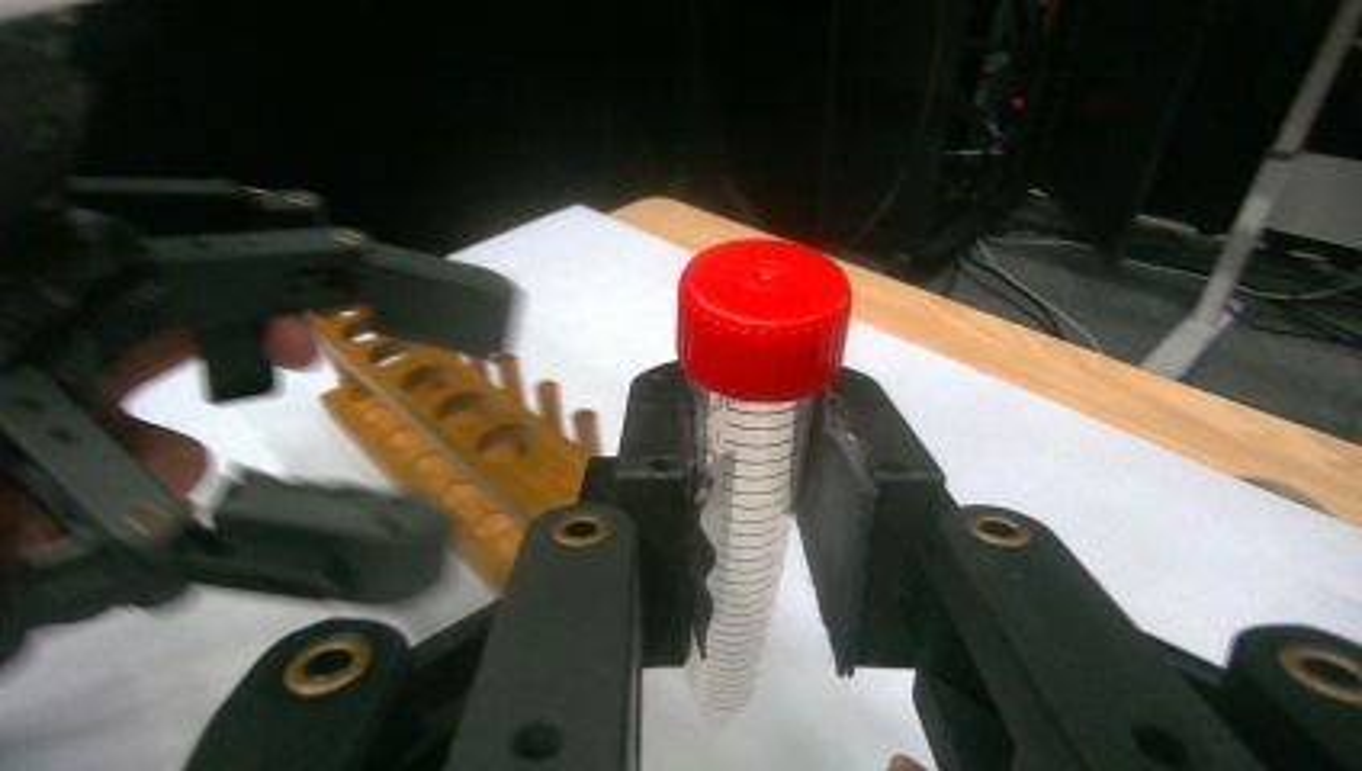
With fingers that open to 3 cm, is the red cap @ column 766, row 319 narrow enough for the gripper to close around it? True or false?
=> true
So if the tube @ column 746, row 544 were to go to where the red cap @ column 766, row 319 is, what's that move in the camera's left/right, up/down and forward/back? Report lengths in centimetres.
=> right: 0.0 cm / up: 2.8 cm / back: 2.0 cm
